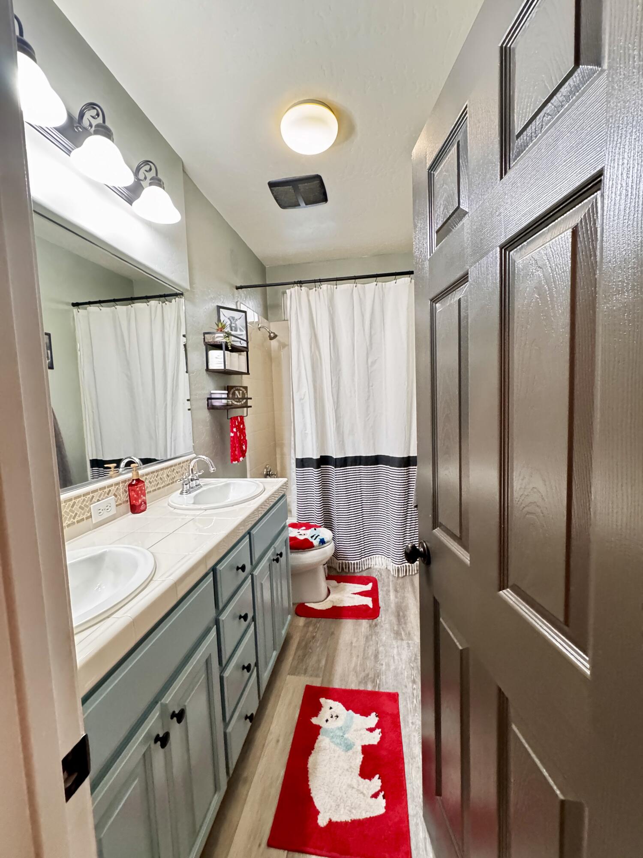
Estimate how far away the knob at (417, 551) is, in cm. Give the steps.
Opposite edges: (404, 553), (430, 553)
True size ≈ 7.5 cm
Size in pixels = 430 - 404 = 26 px
Focal length ≈ 350 px
Distance = focal length · true size / size in pixels = 350 · 7.5 / 26 = 101.0 cm
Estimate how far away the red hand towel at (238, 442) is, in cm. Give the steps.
Opposite edges: (237, 415), (238, 462)
True size ≈ 32.6 cm
Size in pixels = √((238 - 237)² + (462 - 415)²) = 47 px
Distance = focal length · true size / size in pixels = 350 · 32.6 / 47 = 242.8 cm
